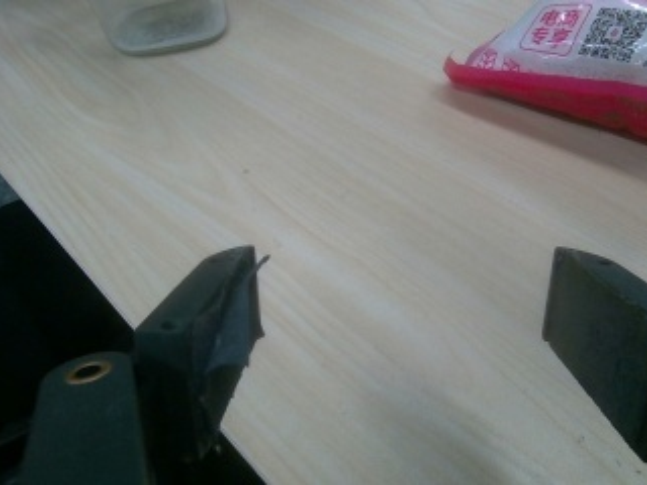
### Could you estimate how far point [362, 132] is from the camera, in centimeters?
Roughly 21.8 cm.

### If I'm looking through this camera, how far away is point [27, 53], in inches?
11.6 in from the camera.

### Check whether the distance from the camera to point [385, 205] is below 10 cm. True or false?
False.

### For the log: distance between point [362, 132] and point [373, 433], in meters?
It comes to 0.141 m.

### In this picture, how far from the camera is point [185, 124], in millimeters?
About 235 mm.

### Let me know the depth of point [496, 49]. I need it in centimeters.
Close to 20.7 cm.

